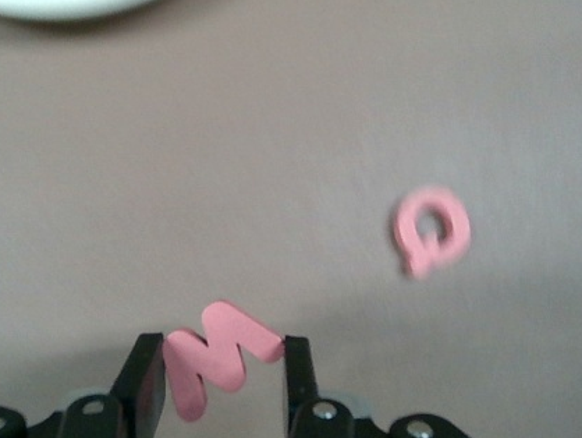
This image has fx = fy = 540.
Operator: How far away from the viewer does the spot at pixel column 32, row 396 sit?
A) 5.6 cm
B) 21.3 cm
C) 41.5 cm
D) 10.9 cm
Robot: B)
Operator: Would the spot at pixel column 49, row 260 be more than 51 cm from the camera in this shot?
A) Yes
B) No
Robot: B)
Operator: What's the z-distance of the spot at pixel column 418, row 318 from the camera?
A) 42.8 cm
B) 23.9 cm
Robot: B)
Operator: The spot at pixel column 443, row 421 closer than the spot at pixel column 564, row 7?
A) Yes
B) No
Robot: A)
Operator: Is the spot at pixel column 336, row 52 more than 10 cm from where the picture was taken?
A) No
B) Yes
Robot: B)
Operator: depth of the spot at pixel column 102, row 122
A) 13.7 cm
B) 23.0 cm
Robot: B)
